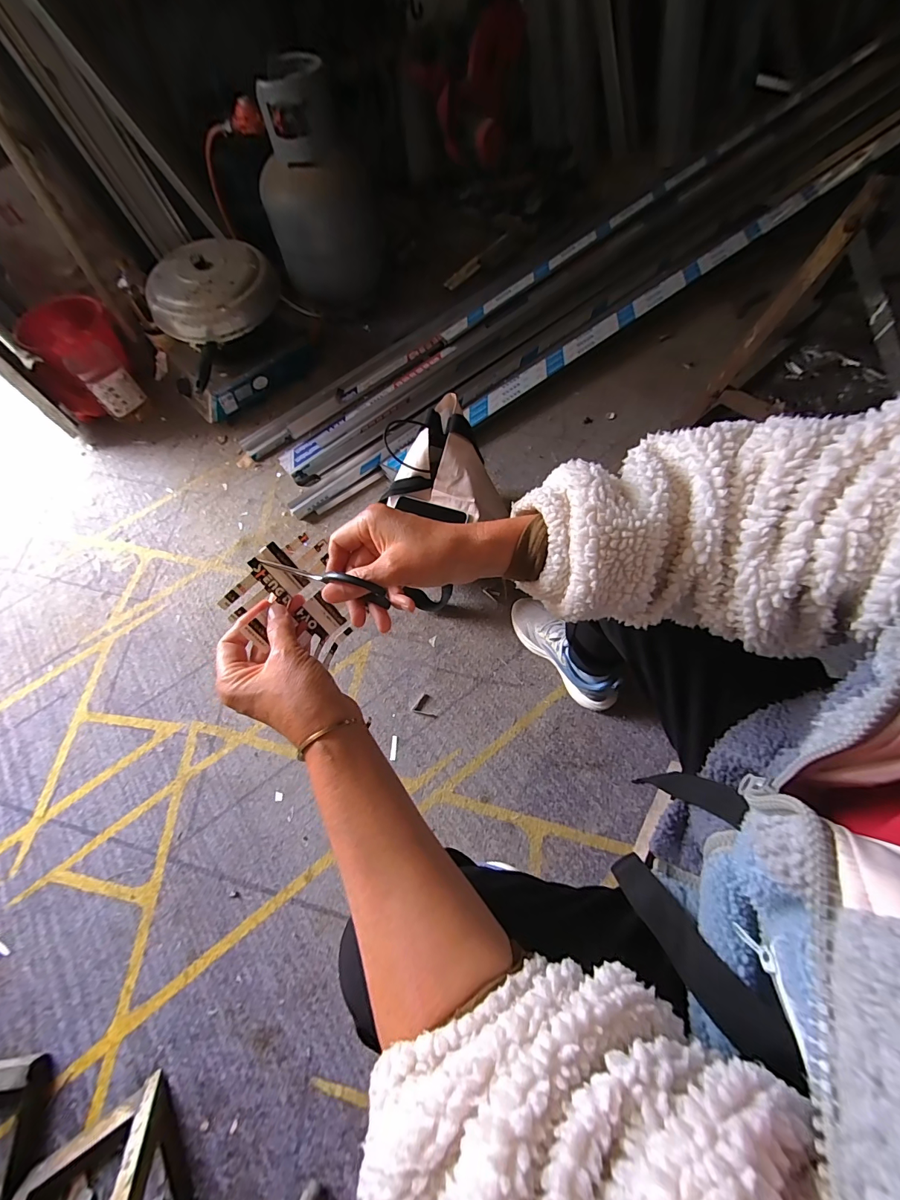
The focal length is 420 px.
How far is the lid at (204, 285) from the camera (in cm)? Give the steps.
Edges: (145, 292), (279, 292)
True size ~ 35.2 cm
Size in the image = 279 - 145 = 134 px
Distance = focal length * true size / size in the image = 420 * 35.2 / 134 = 110.3 cm
